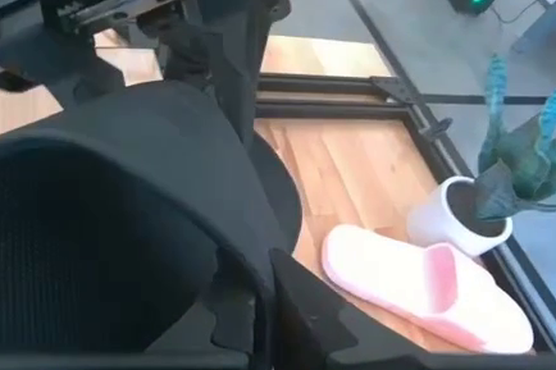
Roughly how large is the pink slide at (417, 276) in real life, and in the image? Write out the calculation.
Actual size ≈ 26.2 cm
Edge pixels: (329, 234), (532, 332)
Apparent size = √((532 − 329)² + (332 − 234)²) = 225 px
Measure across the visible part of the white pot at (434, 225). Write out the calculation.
Actual size ≈ 9.0 cm
Edge pixels: (428, 197), (483, 252)
Apparent size = √((483 − 428)² + (252 − 197)²) = 78 px
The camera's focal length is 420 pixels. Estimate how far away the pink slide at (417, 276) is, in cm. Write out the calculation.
Distance from the camera = focal length × actual size / apparent size = 420 × 26.2 / 225 = 48.9 cm
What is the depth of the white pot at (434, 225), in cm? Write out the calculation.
Distance from the camera = focal length × actual size / apparent size = 420 × 9.0 / 78 = 48.5 cm
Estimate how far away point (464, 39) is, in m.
2.944
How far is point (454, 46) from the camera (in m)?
2.834
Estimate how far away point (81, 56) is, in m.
0.175
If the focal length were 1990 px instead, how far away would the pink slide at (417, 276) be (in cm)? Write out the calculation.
Distance from the camera = focal length × actual size / apparent size = 1990 × 26.2 / 225 = 231.7 cm
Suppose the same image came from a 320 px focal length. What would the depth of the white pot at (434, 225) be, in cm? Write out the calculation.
Distance from the camera = focal length × actual size / apparent size = 320 × 9.0 / 78 = 36.9 cm
